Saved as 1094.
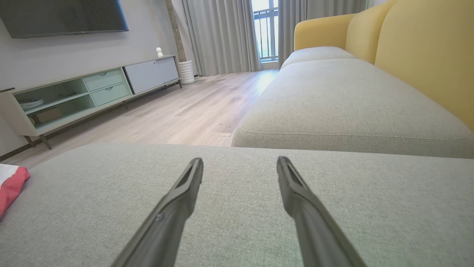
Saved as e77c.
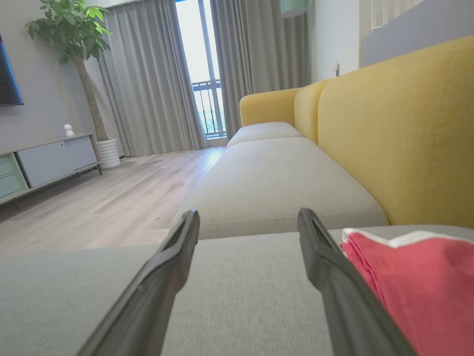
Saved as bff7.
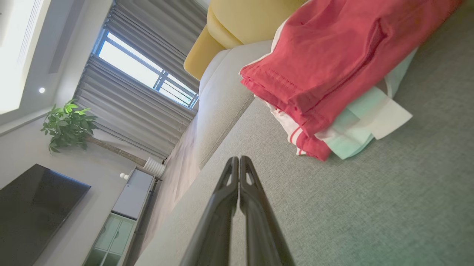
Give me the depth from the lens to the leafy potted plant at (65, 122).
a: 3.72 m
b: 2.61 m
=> b
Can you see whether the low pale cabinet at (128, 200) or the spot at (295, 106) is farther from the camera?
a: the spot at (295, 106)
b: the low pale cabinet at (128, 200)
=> b
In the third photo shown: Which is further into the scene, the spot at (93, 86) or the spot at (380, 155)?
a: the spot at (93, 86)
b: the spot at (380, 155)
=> a
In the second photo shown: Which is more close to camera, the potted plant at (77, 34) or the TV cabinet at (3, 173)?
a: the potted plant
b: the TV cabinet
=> b
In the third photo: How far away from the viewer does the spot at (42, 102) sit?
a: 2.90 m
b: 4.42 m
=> a
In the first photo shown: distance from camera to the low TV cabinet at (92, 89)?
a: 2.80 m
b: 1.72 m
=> b
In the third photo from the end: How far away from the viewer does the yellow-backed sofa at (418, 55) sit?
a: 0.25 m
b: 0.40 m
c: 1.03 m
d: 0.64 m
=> d
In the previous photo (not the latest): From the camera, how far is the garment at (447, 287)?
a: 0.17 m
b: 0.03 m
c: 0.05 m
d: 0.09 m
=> a
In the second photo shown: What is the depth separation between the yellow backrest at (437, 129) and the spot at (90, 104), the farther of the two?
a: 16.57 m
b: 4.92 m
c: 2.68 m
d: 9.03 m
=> c
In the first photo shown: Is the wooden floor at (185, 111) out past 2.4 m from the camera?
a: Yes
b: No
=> b
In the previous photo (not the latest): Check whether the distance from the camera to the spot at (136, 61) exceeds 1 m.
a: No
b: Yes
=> b
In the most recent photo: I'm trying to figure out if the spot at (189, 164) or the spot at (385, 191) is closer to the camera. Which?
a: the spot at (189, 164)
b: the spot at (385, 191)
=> b
